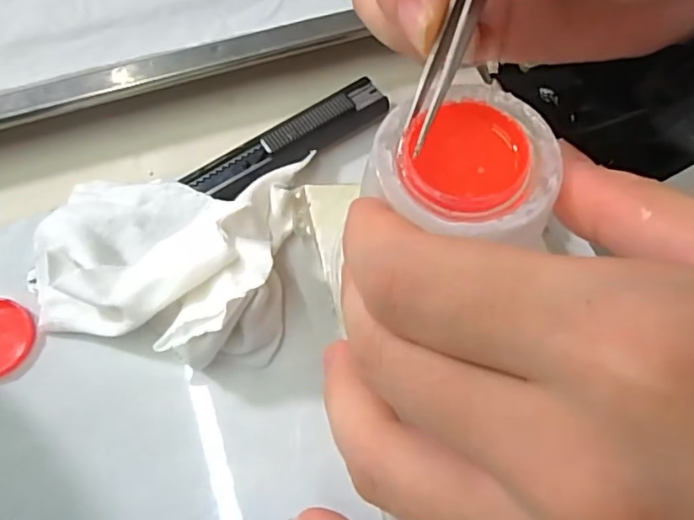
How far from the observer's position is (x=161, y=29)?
0.235 meters

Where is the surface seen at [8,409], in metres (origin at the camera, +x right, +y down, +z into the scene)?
(-0.102, 0.045, 0.167)

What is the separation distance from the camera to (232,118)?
21.6cm

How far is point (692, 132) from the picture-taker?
18.6 cm

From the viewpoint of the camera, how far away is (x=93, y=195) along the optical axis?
7.63 inches

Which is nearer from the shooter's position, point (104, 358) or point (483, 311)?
point (483, 311)

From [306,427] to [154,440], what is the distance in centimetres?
4.5

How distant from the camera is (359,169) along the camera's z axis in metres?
0.206

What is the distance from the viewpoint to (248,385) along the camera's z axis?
170 mm

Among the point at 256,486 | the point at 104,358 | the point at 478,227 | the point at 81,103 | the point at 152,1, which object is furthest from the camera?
the point at 152,1

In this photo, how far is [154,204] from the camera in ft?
0.615

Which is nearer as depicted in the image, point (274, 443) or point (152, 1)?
point (274, 443)

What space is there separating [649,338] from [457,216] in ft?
0.175

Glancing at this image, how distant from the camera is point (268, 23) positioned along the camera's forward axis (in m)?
0.240

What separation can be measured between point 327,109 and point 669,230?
0.409 feet

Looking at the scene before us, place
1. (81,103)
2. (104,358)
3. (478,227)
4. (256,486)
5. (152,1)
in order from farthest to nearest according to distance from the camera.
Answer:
(152,1) → (81,103) → (104,358) → (256,486) → (478,227)

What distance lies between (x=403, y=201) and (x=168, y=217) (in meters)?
0.096

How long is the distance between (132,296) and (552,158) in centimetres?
11.5

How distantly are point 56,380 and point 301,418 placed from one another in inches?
3.02

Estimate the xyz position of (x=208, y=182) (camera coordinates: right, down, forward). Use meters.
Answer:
(-0.048, -0.027, 0.194)

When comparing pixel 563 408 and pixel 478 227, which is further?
pixel 478 227

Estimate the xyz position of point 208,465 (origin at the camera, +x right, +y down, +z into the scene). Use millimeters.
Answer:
(-39, 58, 159)

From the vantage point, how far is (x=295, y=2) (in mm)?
243
